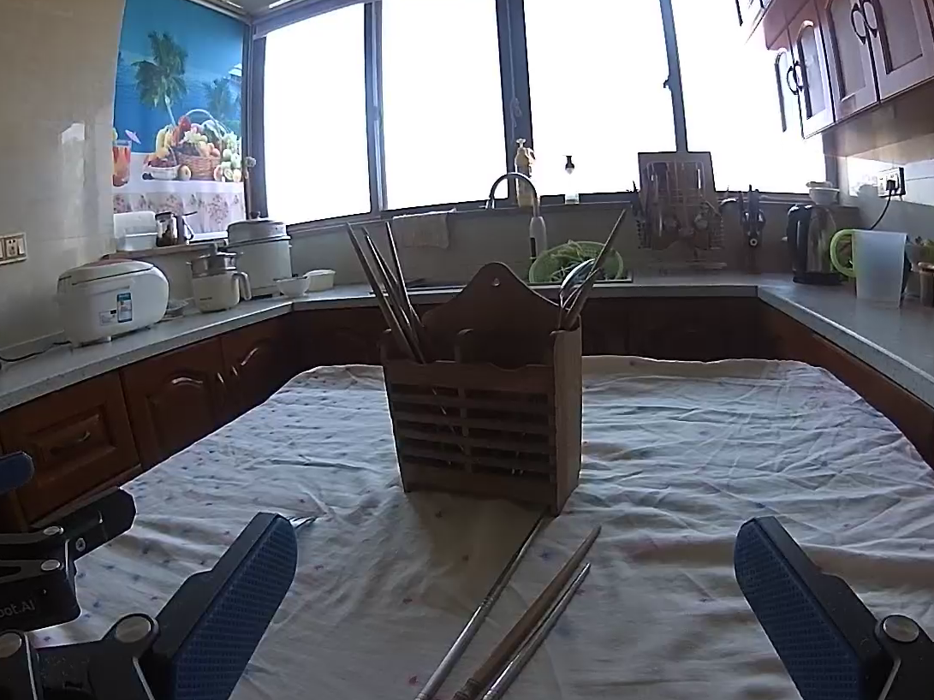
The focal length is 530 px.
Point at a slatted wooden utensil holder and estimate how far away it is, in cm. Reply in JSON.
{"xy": [489, 419], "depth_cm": 39.5}
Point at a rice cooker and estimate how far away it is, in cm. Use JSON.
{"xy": [108, 299], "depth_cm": 111.0}
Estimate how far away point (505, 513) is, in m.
0.39
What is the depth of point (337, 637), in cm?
25.9
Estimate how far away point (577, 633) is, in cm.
26.0
